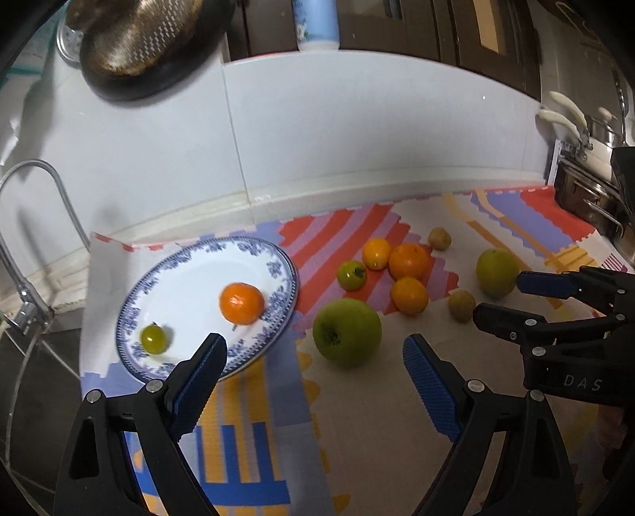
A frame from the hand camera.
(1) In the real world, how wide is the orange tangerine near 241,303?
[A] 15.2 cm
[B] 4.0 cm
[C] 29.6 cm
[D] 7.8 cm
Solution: [B] 4.0 cm
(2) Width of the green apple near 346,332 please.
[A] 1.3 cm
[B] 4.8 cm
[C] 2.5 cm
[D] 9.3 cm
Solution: [B] 4.8 cm
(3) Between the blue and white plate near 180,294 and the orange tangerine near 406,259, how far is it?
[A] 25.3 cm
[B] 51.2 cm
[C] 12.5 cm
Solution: [A] 25.3 cm
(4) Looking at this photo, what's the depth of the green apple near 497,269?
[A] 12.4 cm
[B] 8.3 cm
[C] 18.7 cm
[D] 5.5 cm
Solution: [C] 18.7 cm
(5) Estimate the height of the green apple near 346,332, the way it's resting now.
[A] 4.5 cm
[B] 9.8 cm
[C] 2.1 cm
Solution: [A] 4.5 cm
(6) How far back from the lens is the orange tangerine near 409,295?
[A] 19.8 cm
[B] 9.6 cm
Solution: [A] 19.8 cm
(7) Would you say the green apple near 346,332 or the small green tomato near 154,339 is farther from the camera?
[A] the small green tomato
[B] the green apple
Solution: [A] the small green tomato
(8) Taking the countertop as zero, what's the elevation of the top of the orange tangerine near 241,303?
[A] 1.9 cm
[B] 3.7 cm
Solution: [B] 3.7 cm
